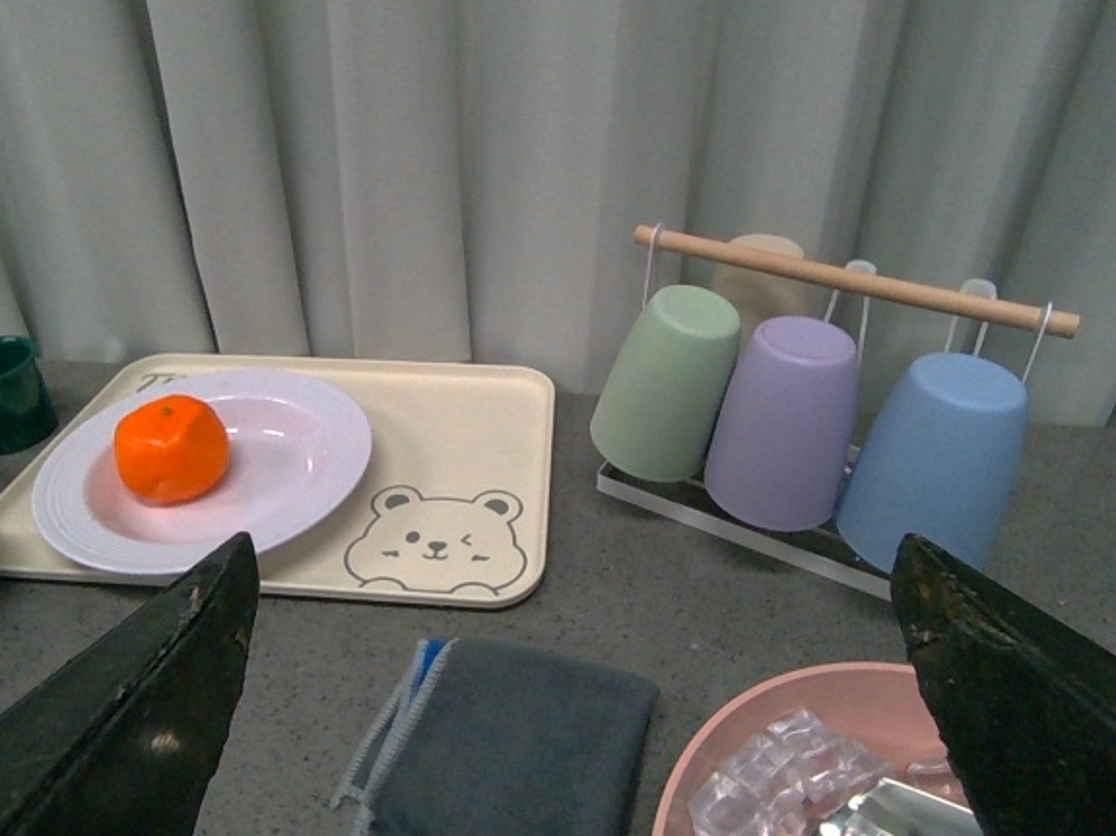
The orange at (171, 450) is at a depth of 51.1 centimeters.
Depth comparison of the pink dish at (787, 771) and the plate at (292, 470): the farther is the plate.
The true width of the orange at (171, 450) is 7.3 centimeters.
